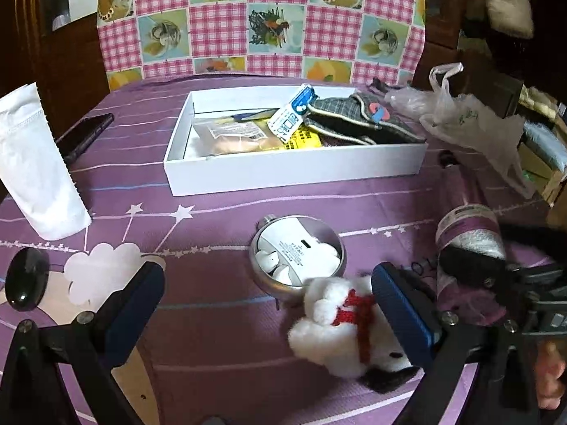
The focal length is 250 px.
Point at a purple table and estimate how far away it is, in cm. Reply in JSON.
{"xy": [221, 211], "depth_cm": 21.0}
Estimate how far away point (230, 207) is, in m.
0.213
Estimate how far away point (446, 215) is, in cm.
14.5
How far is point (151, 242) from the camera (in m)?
0.181
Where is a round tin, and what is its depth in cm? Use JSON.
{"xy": [297, 258], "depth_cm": 15.2}
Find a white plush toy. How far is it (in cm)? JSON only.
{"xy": [340, 326], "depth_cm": 10.2}
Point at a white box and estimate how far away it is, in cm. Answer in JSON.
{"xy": [295, 170], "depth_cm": 22.4}
